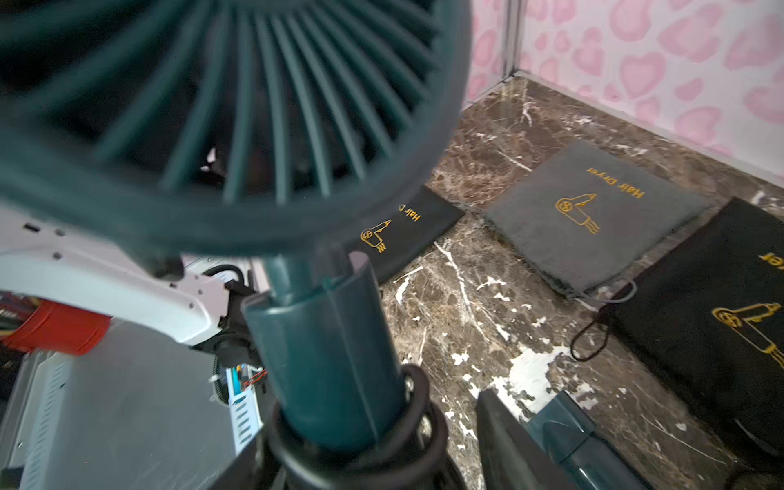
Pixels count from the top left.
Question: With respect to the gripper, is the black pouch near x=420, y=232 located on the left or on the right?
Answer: right

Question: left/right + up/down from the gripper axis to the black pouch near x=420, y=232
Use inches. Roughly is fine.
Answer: right by 2 inches, down by 4 inches

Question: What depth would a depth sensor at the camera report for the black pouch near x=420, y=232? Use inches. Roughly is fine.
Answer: 19 inches

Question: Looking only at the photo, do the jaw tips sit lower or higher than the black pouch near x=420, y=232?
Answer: lower

